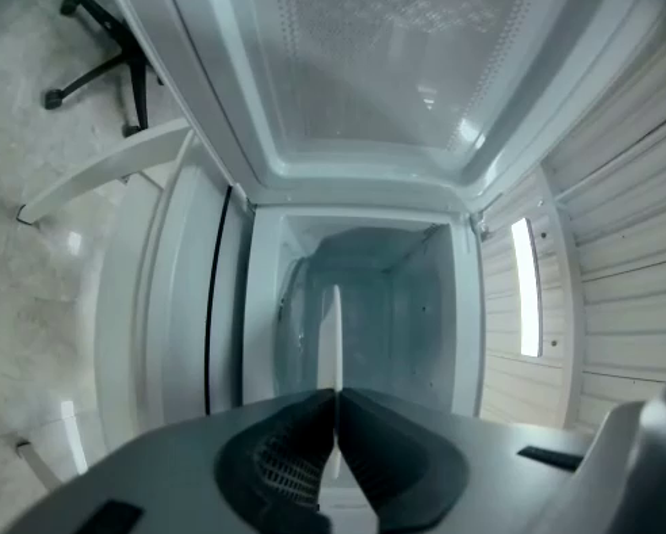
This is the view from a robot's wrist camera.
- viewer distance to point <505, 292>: 152.3 centimetres
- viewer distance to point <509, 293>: 146.6 centimetres
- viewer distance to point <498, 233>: 166.2 centimetres
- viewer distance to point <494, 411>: 131.5 centimetres
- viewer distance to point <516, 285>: 139.7 centimetres
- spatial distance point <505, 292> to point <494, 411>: 112.8 centimetres
